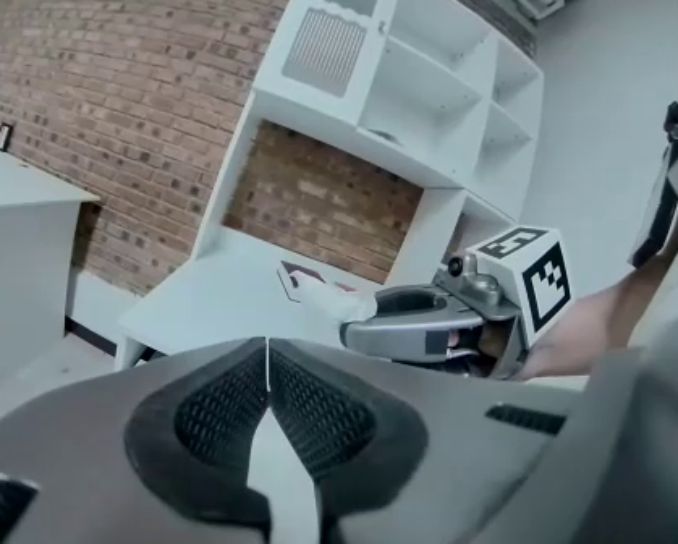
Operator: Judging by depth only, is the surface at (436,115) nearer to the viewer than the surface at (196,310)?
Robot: No
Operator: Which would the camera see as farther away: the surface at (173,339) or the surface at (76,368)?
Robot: surface at (76,368)
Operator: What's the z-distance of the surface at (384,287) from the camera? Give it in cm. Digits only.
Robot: 103.1
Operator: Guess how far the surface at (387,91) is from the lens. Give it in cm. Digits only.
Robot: 80.5
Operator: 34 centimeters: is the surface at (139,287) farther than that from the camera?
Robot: Yes
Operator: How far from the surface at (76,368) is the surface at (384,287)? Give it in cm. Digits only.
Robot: 137.9
